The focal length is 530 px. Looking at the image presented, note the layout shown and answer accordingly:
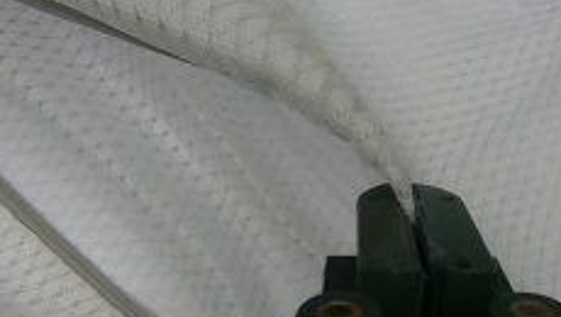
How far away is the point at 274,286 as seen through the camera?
0.605 ft

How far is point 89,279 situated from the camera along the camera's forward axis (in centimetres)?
19.1

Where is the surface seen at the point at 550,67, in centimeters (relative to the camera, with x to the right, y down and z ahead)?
(11.5, -4.0, 21.6)

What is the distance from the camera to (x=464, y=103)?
211mm

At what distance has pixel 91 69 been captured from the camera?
217 mm

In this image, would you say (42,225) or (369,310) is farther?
(42,225)

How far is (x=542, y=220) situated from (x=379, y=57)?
9.3 centimetres

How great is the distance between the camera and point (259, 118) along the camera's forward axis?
208mm

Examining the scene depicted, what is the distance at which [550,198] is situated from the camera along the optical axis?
0.19 meters

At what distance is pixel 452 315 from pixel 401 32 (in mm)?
171

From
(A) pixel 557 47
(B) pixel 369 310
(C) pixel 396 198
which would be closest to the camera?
(B) pixel 369 310

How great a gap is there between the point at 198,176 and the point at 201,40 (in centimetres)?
7.4

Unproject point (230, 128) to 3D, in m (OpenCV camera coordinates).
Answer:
(-0.018, -0.011, 0.207)

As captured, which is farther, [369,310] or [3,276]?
[3,276]

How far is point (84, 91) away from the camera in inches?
8.46

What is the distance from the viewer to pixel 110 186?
0.663ft

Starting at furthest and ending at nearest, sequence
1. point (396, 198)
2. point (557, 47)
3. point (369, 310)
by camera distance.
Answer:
1. point (557, 47)
2. point (396, 198)
3. point (369, 310)

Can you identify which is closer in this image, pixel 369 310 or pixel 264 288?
pixel 369 310

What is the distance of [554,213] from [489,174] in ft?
0.10

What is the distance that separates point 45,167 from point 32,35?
2.09 inches

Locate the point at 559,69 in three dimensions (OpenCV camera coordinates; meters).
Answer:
(0.119, -0.039, 0.214)

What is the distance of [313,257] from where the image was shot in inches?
7.38

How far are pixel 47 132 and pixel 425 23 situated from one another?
15.6cm
